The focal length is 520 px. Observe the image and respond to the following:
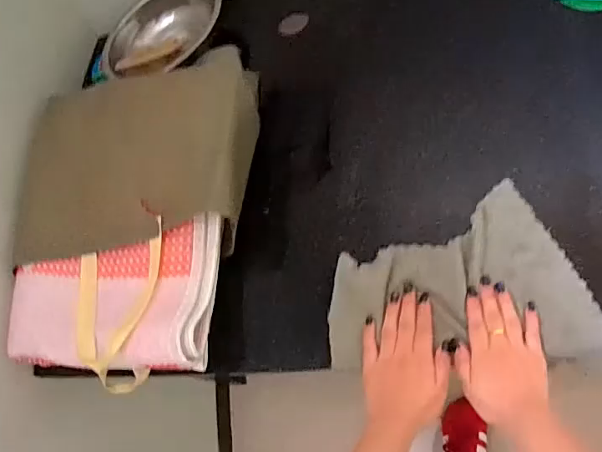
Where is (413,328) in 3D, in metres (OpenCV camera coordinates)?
(0.117, 0.107, 0.522)

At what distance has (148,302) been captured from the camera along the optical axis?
581 mm

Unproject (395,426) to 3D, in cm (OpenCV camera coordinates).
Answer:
(8.0, 18.1, 43.6)

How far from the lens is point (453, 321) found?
0.51 m

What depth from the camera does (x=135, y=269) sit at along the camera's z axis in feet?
2.01

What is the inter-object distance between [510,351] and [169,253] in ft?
1.31

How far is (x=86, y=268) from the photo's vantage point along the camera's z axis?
0.63 m

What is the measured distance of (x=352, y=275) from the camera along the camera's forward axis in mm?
563

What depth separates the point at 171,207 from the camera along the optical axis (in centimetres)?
59.5

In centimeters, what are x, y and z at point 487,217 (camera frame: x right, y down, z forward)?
(20.3, -1.1, 53.9)

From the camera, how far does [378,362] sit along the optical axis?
507 mm

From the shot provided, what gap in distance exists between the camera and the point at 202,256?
589 mm

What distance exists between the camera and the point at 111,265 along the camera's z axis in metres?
0.62
